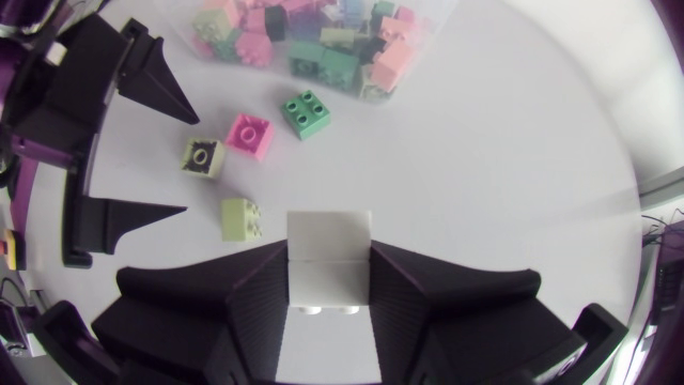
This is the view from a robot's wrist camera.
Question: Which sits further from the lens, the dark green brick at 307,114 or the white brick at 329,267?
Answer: The dark green brick.

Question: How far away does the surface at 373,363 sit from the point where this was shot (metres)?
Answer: 0.164 m.

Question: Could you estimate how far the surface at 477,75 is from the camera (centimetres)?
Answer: 23.9 cm.

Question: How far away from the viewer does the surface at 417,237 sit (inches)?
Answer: 7.6 in.

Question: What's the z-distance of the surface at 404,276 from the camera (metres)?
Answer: 0.054 m.

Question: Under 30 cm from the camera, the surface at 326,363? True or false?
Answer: True.

